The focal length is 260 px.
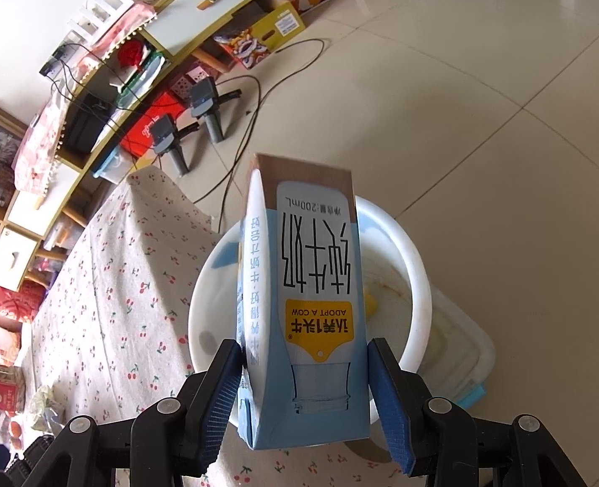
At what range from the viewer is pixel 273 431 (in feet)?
0.297

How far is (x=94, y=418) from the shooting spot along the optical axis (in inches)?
10.47

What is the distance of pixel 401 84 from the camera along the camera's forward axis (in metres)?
0.654

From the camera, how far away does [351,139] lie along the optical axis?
2.147ft

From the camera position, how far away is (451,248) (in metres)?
0.468

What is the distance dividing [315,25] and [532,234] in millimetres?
1040

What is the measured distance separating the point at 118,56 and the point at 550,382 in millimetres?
1508

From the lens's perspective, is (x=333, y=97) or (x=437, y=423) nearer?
(x=437, y=423)

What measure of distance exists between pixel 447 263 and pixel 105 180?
147.2cm

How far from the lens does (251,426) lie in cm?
9.4

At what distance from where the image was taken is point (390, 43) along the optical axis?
73.5cm

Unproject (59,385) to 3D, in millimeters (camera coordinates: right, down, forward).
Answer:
(-399, 227, 337)

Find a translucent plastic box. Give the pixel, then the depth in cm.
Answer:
(464, 357), 29.2 cm

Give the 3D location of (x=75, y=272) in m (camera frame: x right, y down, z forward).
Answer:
(-0.375, 0.043, 0.400)

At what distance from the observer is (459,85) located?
0.579 meters

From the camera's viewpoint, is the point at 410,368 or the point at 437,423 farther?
the point at 410,368

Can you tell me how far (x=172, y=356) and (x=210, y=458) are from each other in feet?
0.659

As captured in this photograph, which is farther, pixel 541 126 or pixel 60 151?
pixel 60 151
